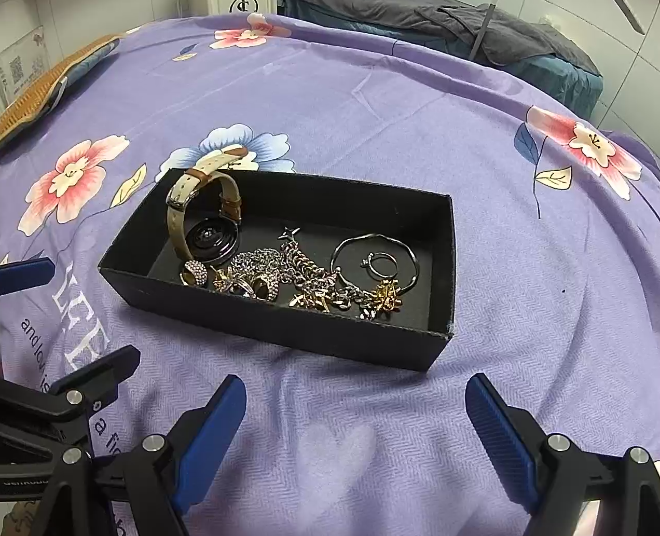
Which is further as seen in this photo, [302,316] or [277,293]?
[277,293]

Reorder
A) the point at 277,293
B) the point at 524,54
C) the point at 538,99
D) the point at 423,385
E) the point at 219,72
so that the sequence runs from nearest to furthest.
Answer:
the point at 423,385 → the point at 277,293 → the point at 538,99 → the point at 219,72 → the point at 524,54

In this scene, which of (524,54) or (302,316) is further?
(524,54)

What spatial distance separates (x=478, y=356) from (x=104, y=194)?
1.111 feet

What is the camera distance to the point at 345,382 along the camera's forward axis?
0.501 feet

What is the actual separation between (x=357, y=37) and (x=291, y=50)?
0.110 m

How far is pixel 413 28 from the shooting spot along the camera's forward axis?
0.733 m

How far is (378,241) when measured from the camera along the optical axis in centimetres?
20.7

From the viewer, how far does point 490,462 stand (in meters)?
0.117

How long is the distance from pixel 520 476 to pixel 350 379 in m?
0.104

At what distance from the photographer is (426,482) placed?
0.380 feet

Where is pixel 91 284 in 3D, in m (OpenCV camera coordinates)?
(-0.175, 0.008, 0.186)

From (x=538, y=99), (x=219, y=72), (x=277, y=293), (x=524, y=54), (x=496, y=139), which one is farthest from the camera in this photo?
(x=524, y=54)

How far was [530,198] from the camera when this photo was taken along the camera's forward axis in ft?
0.747

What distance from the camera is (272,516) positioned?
11.2cm

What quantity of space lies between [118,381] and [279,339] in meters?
0.085

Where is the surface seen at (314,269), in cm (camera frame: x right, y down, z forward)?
(-0.9, 0.1, 18.9)

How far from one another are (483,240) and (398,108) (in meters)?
0.201

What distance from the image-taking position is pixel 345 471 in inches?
4.88

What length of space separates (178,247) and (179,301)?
46mm

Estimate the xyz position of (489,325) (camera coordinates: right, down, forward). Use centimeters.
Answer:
(9.1, 3.2, 16.5)

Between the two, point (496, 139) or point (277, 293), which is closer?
point (277, 293)

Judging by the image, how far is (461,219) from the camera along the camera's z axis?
8.58 inches
